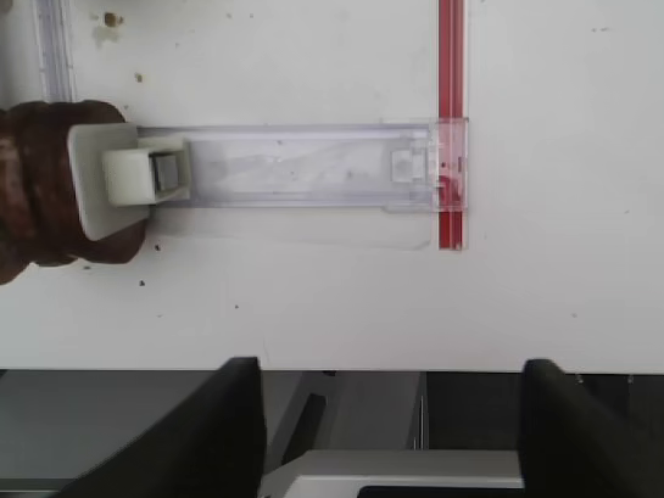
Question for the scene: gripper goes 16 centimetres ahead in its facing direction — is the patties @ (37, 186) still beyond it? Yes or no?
No

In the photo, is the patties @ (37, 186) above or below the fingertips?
Above

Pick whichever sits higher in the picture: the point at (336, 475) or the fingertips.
The fingertips

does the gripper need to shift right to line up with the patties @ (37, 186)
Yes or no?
No

